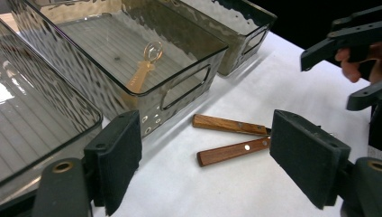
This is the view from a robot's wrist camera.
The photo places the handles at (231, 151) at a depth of 22.5cm.
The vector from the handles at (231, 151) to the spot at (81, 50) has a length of 18.6cm.
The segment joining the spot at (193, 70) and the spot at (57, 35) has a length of 14.4cm.
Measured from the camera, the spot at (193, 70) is 20.8cm away.
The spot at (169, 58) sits 33.0cm from the camera.
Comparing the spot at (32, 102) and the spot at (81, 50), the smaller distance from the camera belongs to the spot at (81, 50).
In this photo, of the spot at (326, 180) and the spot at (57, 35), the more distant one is the spot at (57, 35).
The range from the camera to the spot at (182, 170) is 20.8cm.
